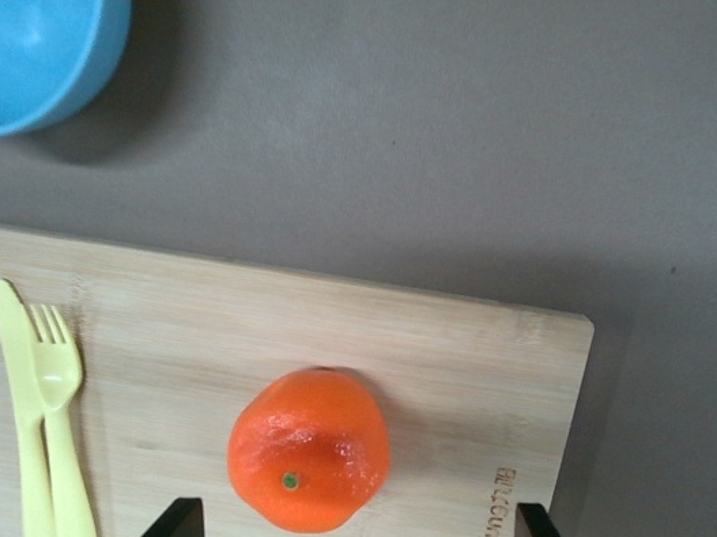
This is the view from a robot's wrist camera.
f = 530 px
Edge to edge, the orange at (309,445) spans 73 millimetres.
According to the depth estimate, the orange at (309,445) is 228 millimetres from the camera.
